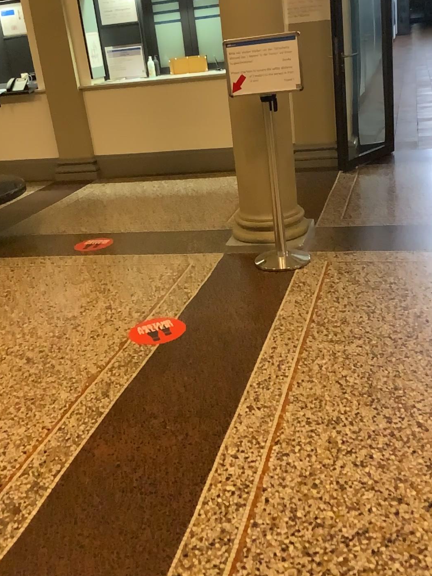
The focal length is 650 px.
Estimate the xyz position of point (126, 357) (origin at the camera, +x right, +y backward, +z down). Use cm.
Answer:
(-43, -316, 33)

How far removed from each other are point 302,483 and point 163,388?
2.81 feet

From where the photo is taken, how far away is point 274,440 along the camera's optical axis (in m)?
2.43

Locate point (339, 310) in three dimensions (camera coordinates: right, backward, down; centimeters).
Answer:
(63, -336, 12)

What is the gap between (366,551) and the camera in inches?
74.8

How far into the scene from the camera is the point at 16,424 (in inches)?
107

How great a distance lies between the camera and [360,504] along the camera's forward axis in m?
2.07

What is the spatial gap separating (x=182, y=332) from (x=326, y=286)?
0.89 m

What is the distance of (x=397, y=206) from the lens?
190 inches

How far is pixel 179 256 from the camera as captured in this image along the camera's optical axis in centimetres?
442

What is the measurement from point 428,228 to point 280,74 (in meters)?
1.51

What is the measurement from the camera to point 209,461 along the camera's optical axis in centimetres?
236

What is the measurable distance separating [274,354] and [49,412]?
39.9 inches

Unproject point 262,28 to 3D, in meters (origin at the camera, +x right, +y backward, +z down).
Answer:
(0.28, -3.83, -1.56)

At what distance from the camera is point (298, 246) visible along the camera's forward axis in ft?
13.8

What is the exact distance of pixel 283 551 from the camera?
6.37ft

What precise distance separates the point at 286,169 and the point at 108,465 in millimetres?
2253

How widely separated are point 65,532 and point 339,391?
1.17m
